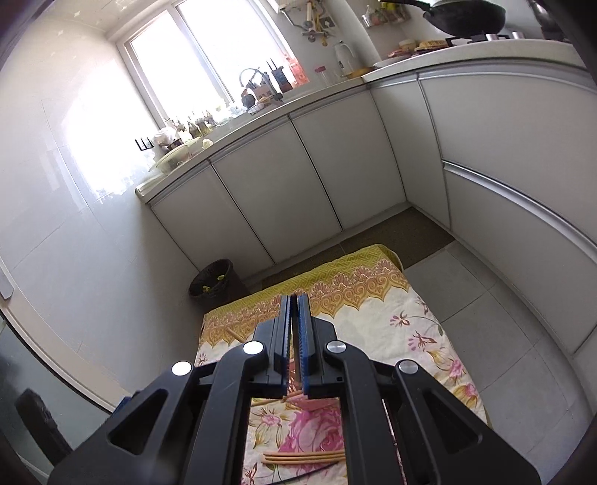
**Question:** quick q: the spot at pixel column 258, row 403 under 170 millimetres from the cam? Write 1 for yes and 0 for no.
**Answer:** 0

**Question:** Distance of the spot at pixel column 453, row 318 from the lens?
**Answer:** 627 millimetres

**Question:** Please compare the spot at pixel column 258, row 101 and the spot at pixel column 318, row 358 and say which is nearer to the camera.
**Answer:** the spot at pixel column 318, row 358

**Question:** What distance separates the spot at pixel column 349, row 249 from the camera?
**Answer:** 1193 millimetres

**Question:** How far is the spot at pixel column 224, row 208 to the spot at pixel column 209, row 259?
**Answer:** 308 millimetres

